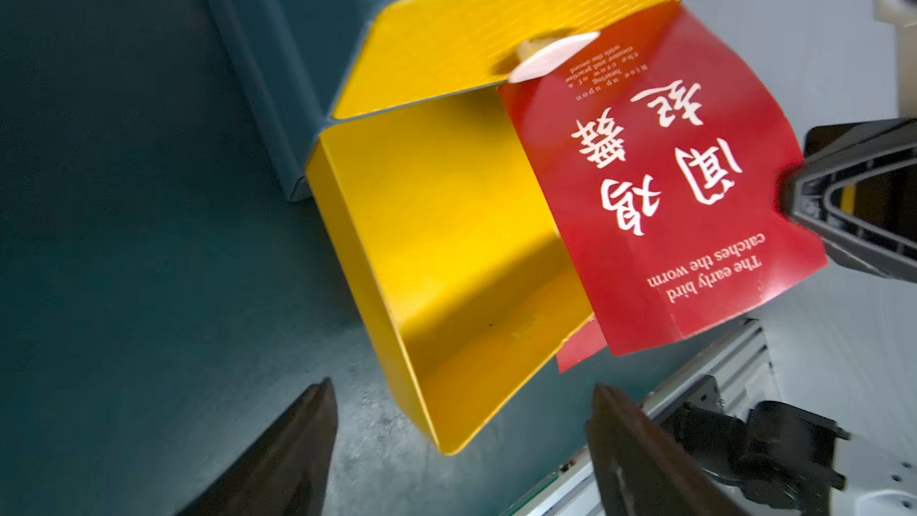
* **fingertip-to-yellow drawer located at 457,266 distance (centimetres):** 15.2
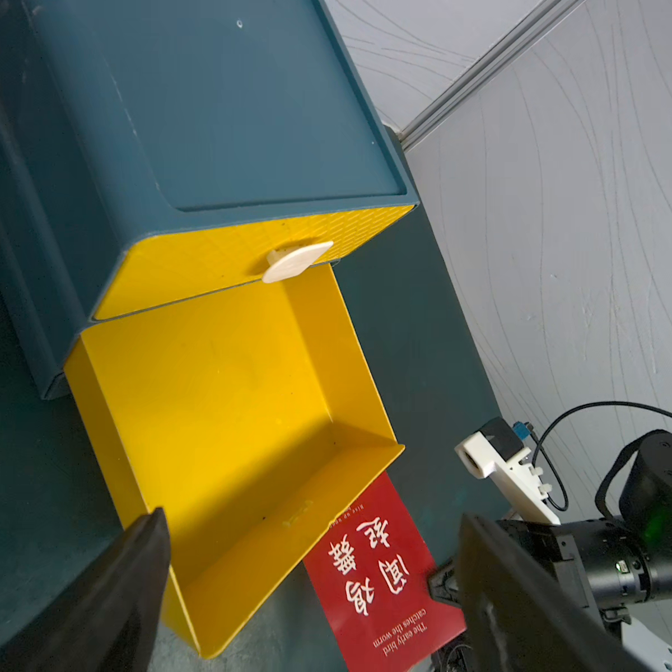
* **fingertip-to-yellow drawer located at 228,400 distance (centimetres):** 19.0
